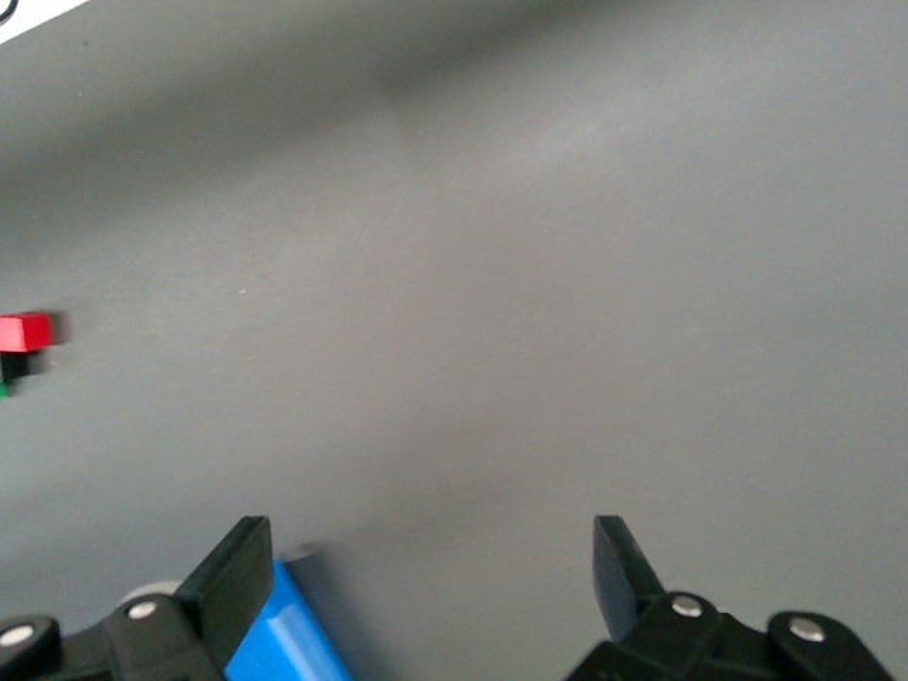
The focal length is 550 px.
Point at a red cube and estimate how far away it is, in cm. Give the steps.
Pixel: (23, 332)
Endpoints: (26, 314), (26, 351)
Apparent span = 351 - 314 = 37 px
Real span: about 3.8 cm
Depth = focal length * real span / apparent span = 550 * 3.8 / 37 = 56.5 cm
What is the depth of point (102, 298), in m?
0.581
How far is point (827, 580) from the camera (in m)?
0.584
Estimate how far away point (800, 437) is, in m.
0.558
